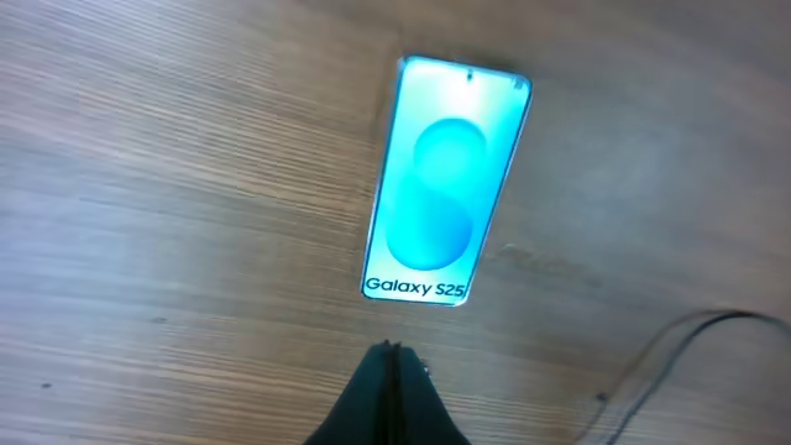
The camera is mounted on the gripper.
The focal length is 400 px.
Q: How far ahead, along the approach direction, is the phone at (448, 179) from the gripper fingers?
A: 0.139m.
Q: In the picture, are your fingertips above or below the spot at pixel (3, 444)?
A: Above.
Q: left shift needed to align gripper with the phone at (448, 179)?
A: no
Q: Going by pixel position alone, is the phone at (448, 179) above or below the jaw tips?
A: Above.
